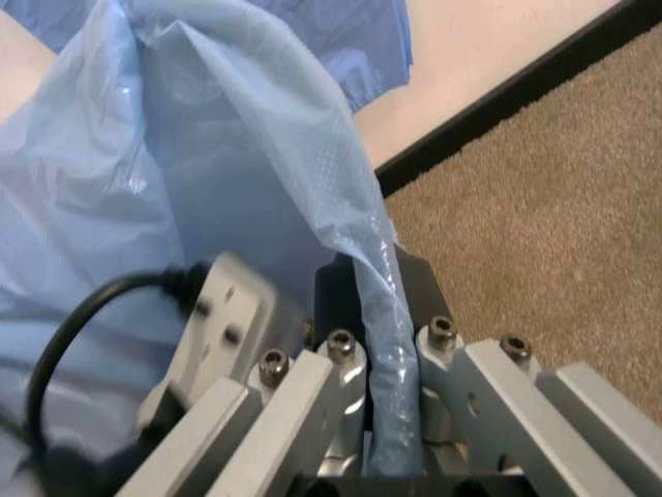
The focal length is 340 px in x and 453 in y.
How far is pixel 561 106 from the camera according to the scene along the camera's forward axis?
0.47 m

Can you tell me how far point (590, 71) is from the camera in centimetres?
46.3

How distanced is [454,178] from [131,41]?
47.4cm

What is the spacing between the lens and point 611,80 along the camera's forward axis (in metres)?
0.44

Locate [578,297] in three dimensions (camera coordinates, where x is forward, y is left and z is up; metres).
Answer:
(0.368, -0.276, -0.038)

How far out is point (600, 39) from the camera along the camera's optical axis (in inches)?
17.60

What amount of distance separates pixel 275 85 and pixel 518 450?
0.09 meters

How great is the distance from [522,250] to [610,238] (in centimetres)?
8.7

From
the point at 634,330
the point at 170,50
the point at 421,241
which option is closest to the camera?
the point at 170,50

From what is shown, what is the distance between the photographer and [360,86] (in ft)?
1.26

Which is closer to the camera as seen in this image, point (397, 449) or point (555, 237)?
point (397, 449)

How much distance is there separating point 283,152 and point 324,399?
2.19 inches

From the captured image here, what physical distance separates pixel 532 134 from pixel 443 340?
0.49m

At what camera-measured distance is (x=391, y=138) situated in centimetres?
50.1

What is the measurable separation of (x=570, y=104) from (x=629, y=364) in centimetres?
27.8

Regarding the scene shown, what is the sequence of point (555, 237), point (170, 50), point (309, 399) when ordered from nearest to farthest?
1. point (309, 399)
2. point (170, 50)
3. point (555, 237)

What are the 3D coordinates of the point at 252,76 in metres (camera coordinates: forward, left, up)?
(0.102, 0.023, 0.040)

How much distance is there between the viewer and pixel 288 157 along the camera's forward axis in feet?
0.34

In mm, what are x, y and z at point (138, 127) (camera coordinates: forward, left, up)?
(129, 74, 36)

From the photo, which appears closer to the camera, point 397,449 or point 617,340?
point 397,449

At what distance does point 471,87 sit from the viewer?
471 mm

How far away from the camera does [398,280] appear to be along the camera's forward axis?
3.81 inches

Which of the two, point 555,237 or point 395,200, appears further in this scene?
point 395,200
